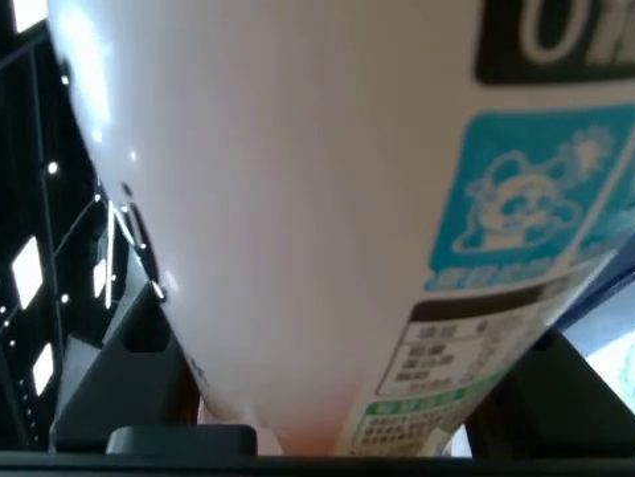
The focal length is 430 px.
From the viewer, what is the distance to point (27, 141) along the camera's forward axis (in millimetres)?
2898

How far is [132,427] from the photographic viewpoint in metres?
0.063

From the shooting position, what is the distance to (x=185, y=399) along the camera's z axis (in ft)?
0.256

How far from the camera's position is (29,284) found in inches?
119.10

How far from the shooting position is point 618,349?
15.1 centimetres

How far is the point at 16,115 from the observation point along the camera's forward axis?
2792 mm

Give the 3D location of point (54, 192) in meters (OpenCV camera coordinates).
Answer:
(-2.022, -0.352, 3.213)

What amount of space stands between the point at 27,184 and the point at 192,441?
353.8cm

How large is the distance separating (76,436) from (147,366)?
0.051ft

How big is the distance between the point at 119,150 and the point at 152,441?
42 millimetres

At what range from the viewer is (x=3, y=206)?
274.6cm

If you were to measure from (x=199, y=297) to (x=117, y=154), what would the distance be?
21 millimetres

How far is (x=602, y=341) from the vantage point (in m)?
0.157

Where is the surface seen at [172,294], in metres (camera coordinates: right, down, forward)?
(-0.021, 0.008, 0.061)

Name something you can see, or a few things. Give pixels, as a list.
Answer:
- bottle [306, 199]
